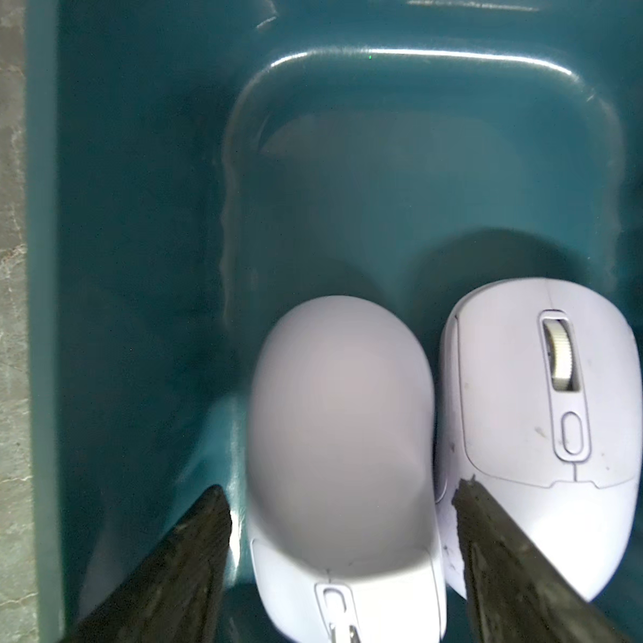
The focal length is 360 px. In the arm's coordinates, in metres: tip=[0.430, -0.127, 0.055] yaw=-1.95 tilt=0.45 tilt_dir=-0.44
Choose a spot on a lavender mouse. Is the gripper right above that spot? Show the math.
Lavender mouse: at (340, 423)
Spot straight below the gripper: (343, 510)
Gap right in the picture ≈ -0.001 m
Gap up in the picture ≈ 0.021 m
Picture right, in the arm's axes = (cos(yaw), sin(yaw)) = (cos(-1.95), sin(-1.95)) = (-0.370, -0.929)
Picture up, in the arm's axes = (-sin(yaw), cos(yaw)) = (0.929, -0.370)
Move = gap right * picture right + gap up * picture up = -0.001 * (-0.370, -0.929) + 0.021 * (0.929, -0.370) = (0.020, -0.007) m
Target = tip + move = (0.430, -0.127) + (0.020, -0.007) = (0.450, -0.134) m
Length of the move = sqrt(0.020^2 + (-0.007)^2) = 0.021 m
Lined up (within 0.02 m)? 0.021 >= 0.02, so no
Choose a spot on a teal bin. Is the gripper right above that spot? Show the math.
Teal bin: at (142, 223)
Spot straight below the gripper: (343, 510)
Gap right in the picture ≈ -0.050 m
Gap up in the picture ≈ 0.071 m
Picture right, in the arm's axes = (cos(yaw), sin(yaw)) = (cos(-1.95), sin(-1.95)) = (-0.370, -0.929)
Picture up, in the arm's axes = (-sin(yaw), cos(yaw)) = (0.929, -0.370)
Move = gap right * picture right + gap up * picture up = -0.050 * (-0.370, -0.929) + 0.071 * (0.929, -0.370) = (0.084, 0.020) m
Target = tip + move = (0.430, -0.127) + (0.084, 0.020) = (0.514, -0.107) m
Length of the move = sqrt(0.084^2 + 0.020^2) = 0.086 m
Lined up (within 0.02 m)? 0.086 >= 0.02, so no
